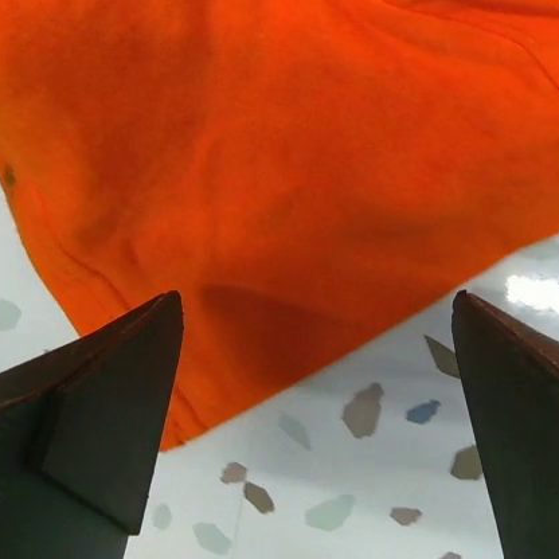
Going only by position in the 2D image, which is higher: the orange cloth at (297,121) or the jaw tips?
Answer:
the orange cloth at (297,121)
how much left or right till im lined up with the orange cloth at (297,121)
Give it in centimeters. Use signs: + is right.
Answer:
-0.5
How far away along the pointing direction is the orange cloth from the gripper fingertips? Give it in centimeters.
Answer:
4.0
